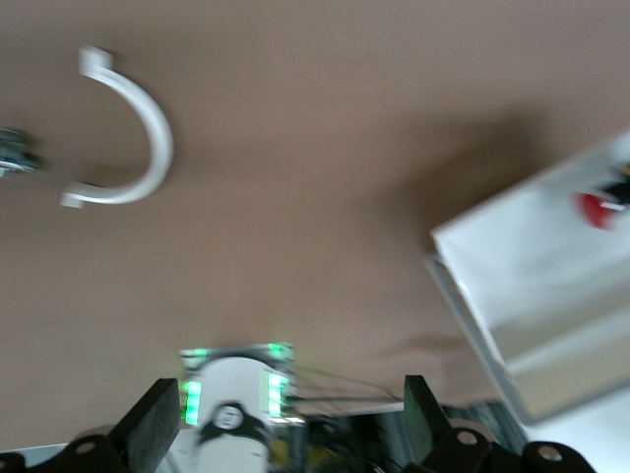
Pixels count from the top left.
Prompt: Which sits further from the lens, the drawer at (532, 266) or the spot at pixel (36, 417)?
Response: spot at pixel (36, 417)

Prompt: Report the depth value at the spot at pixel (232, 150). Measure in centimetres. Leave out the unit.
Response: 47.6

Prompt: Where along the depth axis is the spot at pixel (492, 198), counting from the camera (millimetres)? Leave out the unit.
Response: 563

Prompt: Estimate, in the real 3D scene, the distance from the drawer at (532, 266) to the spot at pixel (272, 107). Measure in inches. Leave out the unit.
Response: 14.5

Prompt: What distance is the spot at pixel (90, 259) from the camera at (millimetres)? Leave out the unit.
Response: 548

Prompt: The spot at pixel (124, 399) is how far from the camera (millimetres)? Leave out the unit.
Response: 754

